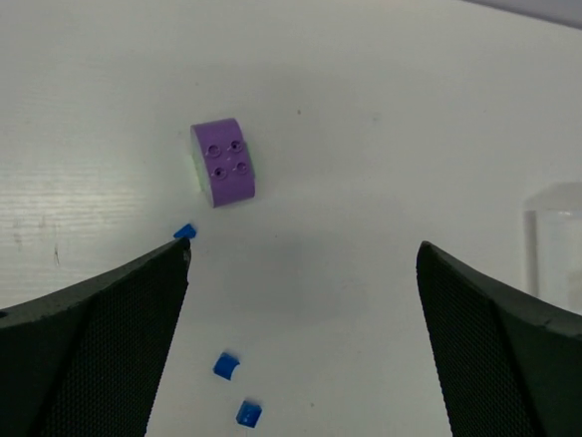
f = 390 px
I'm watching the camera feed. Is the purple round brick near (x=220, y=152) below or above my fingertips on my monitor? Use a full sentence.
The purple round brick near (x=220, y=152) appears above the fingertips in the picture.
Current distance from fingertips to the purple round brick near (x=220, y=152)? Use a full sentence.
The straight-line distance between the gripper tips and the purple round brick near (x=220, y=152) is 147 millimetres.
